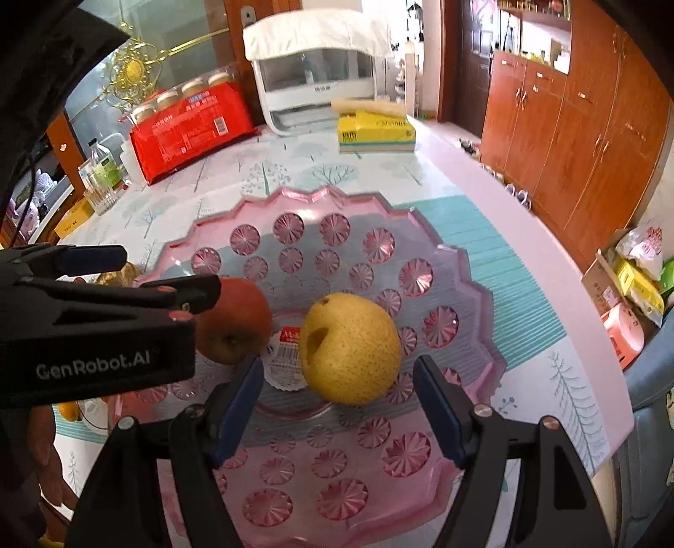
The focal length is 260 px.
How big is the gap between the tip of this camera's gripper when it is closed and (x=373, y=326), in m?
0.03

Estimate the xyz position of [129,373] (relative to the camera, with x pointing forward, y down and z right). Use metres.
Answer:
(0.048, 0.021, -0.054)

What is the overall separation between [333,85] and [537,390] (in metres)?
0.58

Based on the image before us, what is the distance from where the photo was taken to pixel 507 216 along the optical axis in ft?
0.92

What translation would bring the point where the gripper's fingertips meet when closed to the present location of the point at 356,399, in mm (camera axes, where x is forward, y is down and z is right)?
(1, 23, 9)

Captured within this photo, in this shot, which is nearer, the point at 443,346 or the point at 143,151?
the point at 443,346

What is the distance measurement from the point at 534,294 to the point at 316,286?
0.735 feet

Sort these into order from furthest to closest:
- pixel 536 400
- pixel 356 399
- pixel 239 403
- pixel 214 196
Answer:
pixel 214 196
pixel 536 400
pixel 356 399
pixel 239 403

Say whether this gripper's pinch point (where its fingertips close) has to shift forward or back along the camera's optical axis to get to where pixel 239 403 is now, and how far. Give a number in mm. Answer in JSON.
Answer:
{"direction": "back", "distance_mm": 47}

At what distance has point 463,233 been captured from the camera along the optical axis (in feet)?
0.87

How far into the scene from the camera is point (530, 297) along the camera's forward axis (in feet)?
0.68

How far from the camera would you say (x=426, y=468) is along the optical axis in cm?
9.9

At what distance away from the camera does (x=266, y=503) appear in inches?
4.04

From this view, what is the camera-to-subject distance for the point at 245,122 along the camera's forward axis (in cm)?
47.8

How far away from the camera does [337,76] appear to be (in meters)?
0.39

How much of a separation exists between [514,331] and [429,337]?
10.4cm

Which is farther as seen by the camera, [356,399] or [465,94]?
[465,94]

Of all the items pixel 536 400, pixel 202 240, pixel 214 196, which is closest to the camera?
pixel 536 400

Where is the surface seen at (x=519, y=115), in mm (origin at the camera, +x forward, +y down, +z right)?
(1119, -1199, 1245)

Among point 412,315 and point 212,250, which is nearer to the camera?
point 412,315

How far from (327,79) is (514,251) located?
0.47m

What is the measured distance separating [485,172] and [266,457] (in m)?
0.47

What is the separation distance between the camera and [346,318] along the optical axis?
0.465 feet

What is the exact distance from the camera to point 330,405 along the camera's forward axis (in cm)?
17.1

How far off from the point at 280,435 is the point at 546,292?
0.940ft

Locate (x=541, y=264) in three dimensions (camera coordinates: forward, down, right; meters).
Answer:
(0.231, -0.031, 0.238)

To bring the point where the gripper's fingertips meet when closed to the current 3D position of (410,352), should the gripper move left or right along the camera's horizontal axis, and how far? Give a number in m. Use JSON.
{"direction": "right", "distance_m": 0.048}
